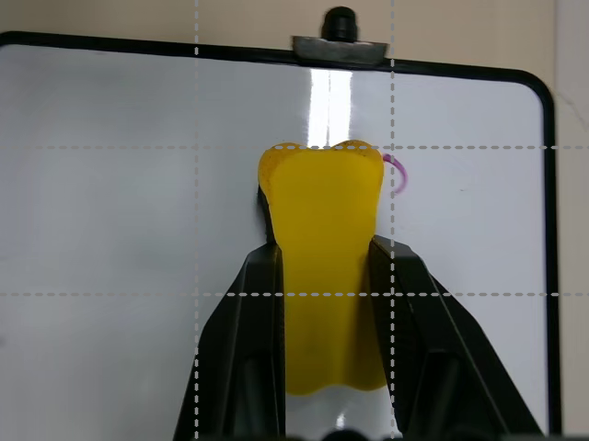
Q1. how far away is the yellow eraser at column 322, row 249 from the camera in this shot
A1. 0.095 metres.

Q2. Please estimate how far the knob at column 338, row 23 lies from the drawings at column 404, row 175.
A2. 0.055 metres.

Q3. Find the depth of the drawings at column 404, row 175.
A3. 0.123 metres.

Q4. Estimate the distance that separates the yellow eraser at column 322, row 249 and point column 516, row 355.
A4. 0.080 metres.

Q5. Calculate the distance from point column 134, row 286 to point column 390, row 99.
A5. 0.105 metres.

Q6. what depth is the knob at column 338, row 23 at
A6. 0.120 metres.

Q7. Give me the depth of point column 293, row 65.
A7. 0.123 metres.

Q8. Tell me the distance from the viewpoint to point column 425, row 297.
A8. 0.070 metres.

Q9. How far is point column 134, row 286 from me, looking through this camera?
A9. 0.114 metres.

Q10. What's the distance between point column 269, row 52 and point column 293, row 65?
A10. 0.009 metres.

